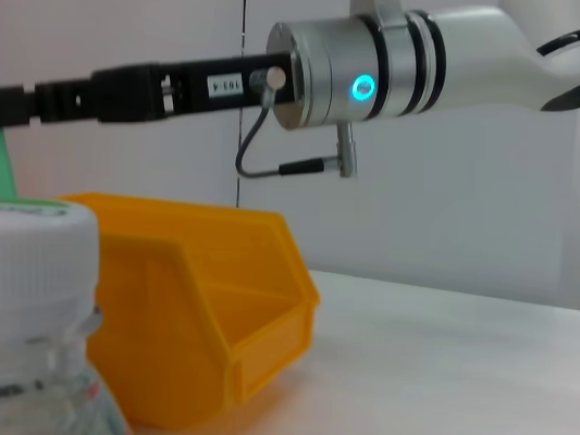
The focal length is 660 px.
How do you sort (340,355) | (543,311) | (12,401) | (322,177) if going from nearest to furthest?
(12,401)
(340,355)
(543,311)
(322,177)

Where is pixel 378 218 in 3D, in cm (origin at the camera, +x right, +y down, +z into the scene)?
(10.9, 0.1, 82.2)

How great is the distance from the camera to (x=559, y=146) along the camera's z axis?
2.434 feet

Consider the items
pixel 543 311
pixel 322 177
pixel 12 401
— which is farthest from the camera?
pixel 322 177

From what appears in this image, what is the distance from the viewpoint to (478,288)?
31.06 inches

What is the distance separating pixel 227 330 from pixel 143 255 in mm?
144

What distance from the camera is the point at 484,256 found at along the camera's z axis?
783 millimetres

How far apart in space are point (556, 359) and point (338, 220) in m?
0.335

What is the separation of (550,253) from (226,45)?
0.461 m

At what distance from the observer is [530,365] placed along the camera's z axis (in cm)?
55.0

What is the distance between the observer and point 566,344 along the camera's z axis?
610 millimetres

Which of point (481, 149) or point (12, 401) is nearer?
point (12, 401)

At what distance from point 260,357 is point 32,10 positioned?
736 millimetres

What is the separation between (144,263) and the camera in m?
0.381

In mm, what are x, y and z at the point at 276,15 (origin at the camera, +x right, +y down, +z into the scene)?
(-16, -254, 834)

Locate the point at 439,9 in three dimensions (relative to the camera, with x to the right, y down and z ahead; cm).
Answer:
(17.1, -24.0, 76.8)

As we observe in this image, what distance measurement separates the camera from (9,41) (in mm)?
951

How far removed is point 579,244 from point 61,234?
7.804ft

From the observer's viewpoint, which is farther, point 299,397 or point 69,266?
point 299,397

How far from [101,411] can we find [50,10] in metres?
0.919

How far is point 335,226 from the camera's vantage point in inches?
33.17

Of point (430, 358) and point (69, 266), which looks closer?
point (69, 266)

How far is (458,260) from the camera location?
2.603ft
